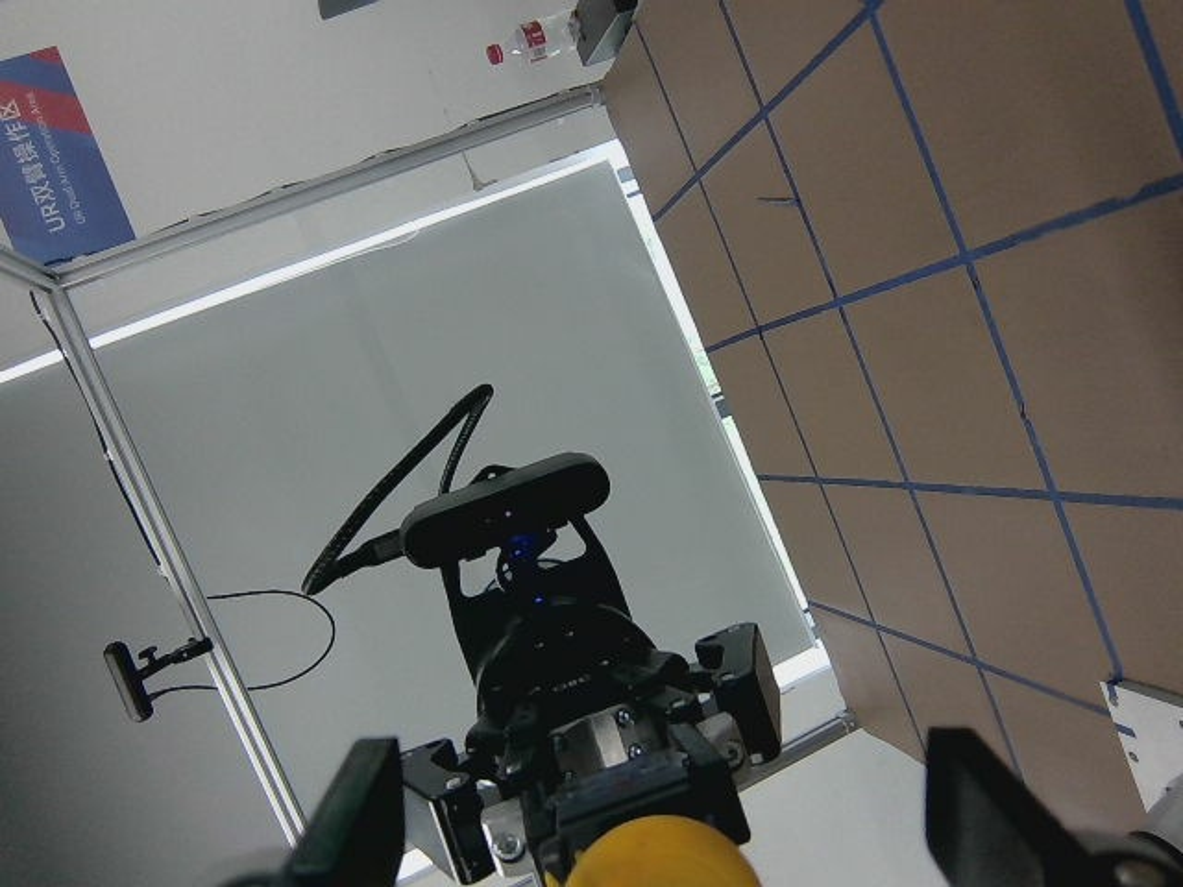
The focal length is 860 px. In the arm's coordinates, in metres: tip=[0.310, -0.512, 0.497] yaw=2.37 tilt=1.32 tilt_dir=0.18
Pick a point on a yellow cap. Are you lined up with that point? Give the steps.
Yellow cap: pixel (651, 850)
Where the gripper would land if it went straight down: right of the image
Offset right in the image ≈ 0.014 m (as if seen from straight overhead; perspective puts the point's pixel left of the landing spot)
Offset up in the image ≈ 0.000 m
Image right, in the arm's axes = (cos(yaw), sin(yaw)) = (cos(2.37), sin(2.37)) = (-0.717, 0.697)
Image up, in the arm's axes = (-sin(yaw), cos(yaw)) = (-0.697, -0.717)
Move = offset right · image right + offset up · image up = 0.014 · (-0.717, 0.697) + 0.000 · (-0.697, -0.717) = (-0.010, 0.010) m
Goal = tip + move = (0.310, -0.512) + (-0.010, 0.010) = (0.300, -0.502) m
Distance to move = √((-0.010)² + 0.010²) = 0.014 m
Lined up (within 0.02 m)? 0.014 < 0.02, so yes
